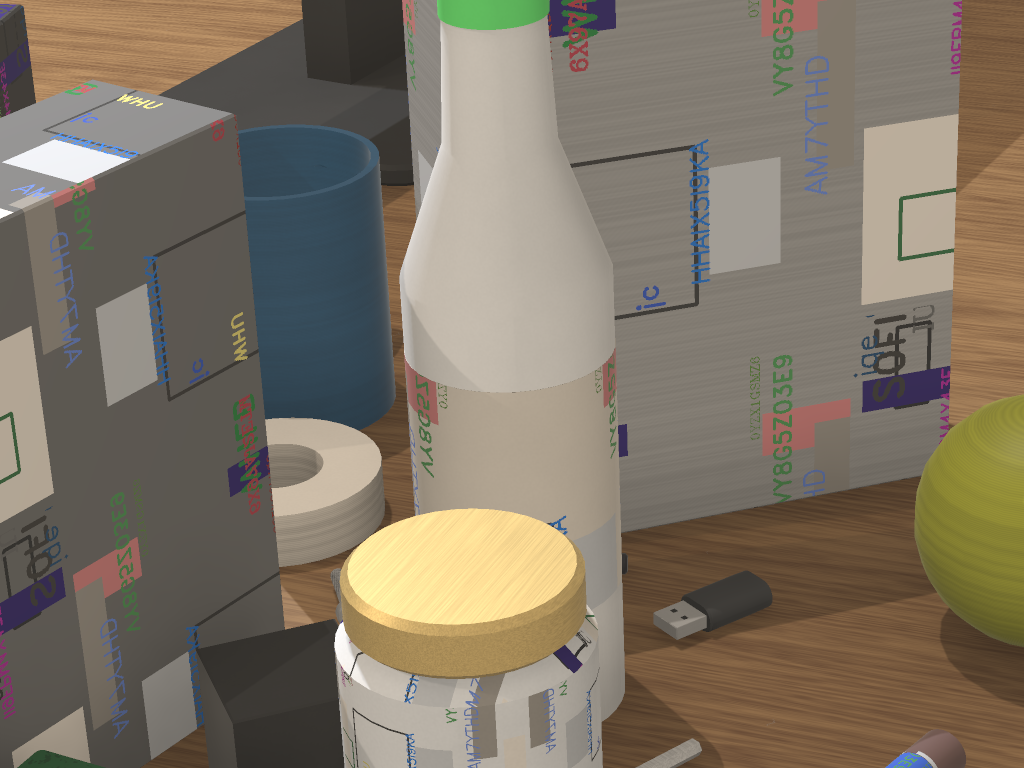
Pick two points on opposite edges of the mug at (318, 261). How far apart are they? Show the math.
Real size ≈ 11.1 cm
Edges: (306, 125), (334, 421)
Size in the image = √((334 - 306)² + (421 - 125)²) = 297 px
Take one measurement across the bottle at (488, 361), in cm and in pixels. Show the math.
Real size ≈ 5.9 cm
Edges: (405, 364), (615, 357)
Size in the image = √((615 - 405)² + (364 - 357)²) = 210 px
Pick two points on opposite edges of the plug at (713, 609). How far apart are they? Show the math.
Real size ≈ 1.4 cm
Edges: (704, 587), (720, 626)
Size in the image = √((720 - 704)² + (626 - 587)²) = 42 px
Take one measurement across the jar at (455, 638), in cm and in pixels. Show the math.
Real size ≈ 6.4 cm
Edges: (335, 638), (597, 638)
Size in the image = 597 - 335 = 262 px
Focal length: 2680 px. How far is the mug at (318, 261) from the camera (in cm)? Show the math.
Depth = focal length · real size / size in the image = 2680 · 11.1 / 297 = 100.2 cm
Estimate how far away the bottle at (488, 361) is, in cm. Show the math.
Depth = focal length · real size / size in the image = 2680 · 5.9 / 210 = 75.3 cm
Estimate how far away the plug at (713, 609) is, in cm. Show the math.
Depth = focal length · real size / size in the image = 2680 · 1.4 / 42 = 89.3 cm
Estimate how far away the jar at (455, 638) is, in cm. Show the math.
Depth = focal length · real size / size in the image = 2680 · 6.4 / 262 = 65.5 cm
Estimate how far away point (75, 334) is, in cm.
71.8
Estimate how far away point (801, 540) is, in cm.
88.6
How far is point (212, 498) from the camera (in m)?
0.780
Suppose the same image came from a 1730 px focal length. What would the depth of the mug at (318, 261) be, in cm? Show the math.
Depth = focal length · real size / size in the image = 1730 · 11.1 / 297 = 64.7 cm
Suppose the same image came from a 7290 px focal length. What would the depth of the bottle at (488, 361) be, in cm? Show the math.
Depth = focal length · real size / size in the image = 7290 · 5.9 / 210 = 204.8 cm
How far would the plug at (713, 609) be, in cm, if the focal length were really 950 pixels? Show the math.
Depth = focal length · real size / size in the image = 950 · 1.4 / 42 = 31.7 cm
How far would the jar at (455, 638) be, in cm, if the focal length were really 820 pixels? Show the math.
Depth = focal length · real size / size in the image = 820 · 6.4 / 262 = 20.0 cm
